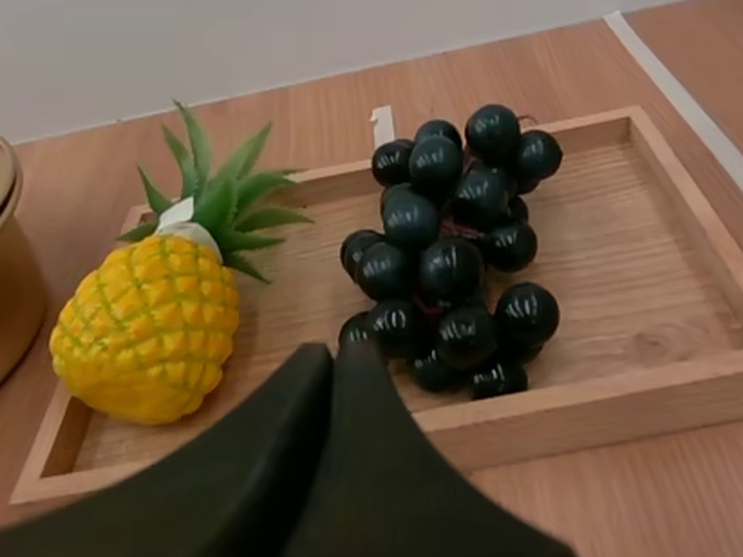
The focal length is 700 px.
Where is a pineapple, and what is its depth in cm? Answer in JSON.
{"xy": [141, 339], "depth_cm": 23.0}
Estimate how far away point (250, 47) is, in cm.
47.2
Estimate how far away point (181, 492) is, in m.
0.06
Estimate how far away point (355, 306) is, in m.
0.29
